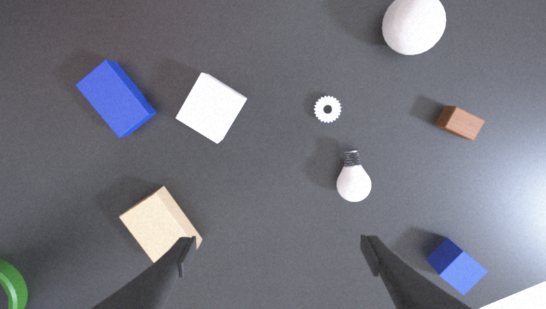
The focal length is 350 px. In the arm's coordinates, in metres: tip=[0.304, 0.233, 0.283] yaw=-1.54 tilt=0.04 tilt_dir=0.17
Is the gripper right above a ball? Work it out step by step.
Ball: at (413, 25)
Spot straight below the gripper: (278, 142)
Error right in the picture ≈ 0.123 m
Error up in the picture ≈ 0.112 m
Picture right, in the arm's axes = (cos(yaw), sin(yaw)) = (cos(-1.54), sin(-1.54)) = (0.031, -1.000)
Picture up, in the arm's axes = (-sin(yaw), cos(yaw)) = (1.000, 0.031)
Move = error right * picture right + error up * picture up = 0.123 * (0.031, -1.000) + 0.112 * (1.000, 0.031) = (0.116, -0.120) m
New position = tip + move = (0.304, 0.233) + (0.116, -0.120) = (0.420, 0.113) m
Distance to move = sqrt(0.116^2 + (-0.120)^2) = 0.167 m
Lined up (within 0.02 m)? 0.167 >= 0.02, so no
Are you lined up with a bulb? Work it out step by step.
Bulb: at (353, 177)
Spot straight below the gripper: (278, 142)
Error right in the picture ≈ 0.077 m
Error up in the picture ≈ -0.033 m
Picture right, in the arm's axes = (cos(yaw), sin(yaw)) = (cos(-1.54), sin(-1.54)) = (0.031, -1.000)
Picture up, in the arm's axes = (-sin(yaw), cos(yaw)) = (1.000, 0.031)
Move = error right * picture right + error up * picture up = 0.077 * (0.031, -1.000) + (-0.033) * (1.000, 0.031) = (-0.031, -0.078) m
New position = tip + move = (0.304, 0.233) + (-0.031, -0.078) = (0.273, 0.155) m
Distance to move = sqrt((-0.031)^2 + (-0.078)^2) = 0.084 m
Lined up (within 0.02 m)? 0.084 >= 0.02, so no
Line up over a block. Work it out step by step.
Block: at (211, 107)
Spot straight below the gripper: (278, 142)
Error right in the picture ≈ -0.066 m
Error up in the picture ≈ 0.041 m
Picture right, in the arm's axes = (cos(yaw), sin(yaw)) = (cos(-1.54), sin(-1.54)) = (0.031, -1.000)
Picture up, in the arm's axes = (-sin(yaw), cos(yaw)) = (1.000, 0.031)
Move = error right * picture right + error up * picture up = -0.066 * (0.031, -1.000) + 0.041 * (1.000, 0.031) = (0.039, 0.067) m
New position = tip + move = (0.304, 0.233) + (0.039, 0.067) = (0.343, 0.300) m
Distance to move = sqrt(0.039^2 + 0.067^2) = 0.078 m
Lined up already (within 0.02 m)? 0.078 >= 0.02, so no
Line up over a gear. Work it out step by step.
Gear: at (333, 110)
Spot straight below the gripper: (278, 142)
Error right in the picture ≈ 0.059 m
Error up in the picture ≈ 0.035 m
Picture right, in the arm's axes = (cos(yaw), sin(yaw)) = (cos(-1.54), sin(-1.54)) = (0.031, -1.000)
Picture up, in the arm's axes = (-sin(yaw), cos(yaw)) = (1.000, 0.031)
Move = error right * picture right + error up * picture up = 0.059 * (0.031, -1.000) + 0.035 * (1.000, 0.031) = (0.037, -0.058) m
New position = tip + move = (0.304, 0.233) + (0.037, -0.058) = (0.341, 0.175) m
Distance to move = sqrt(0.037^2 + (-0.058)^2) = 0.069 m
Lined up already (within 0.02 m)? 0.069 >= 0.02, so no
